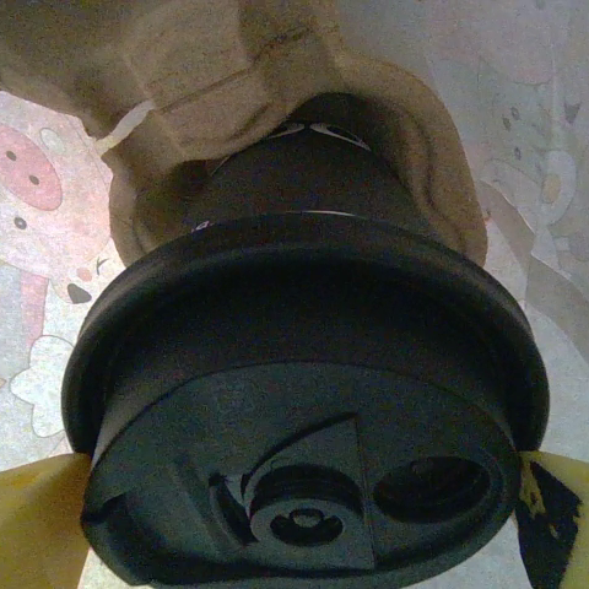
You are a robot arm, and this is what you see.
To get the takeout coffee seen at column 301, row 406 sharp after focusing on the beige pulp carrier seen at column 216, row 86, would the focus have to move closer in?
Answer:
yes
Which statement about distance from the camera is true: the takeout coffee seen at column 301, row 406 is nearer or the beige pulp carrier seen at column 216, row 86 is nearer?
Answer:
the takeout coffee is nearer
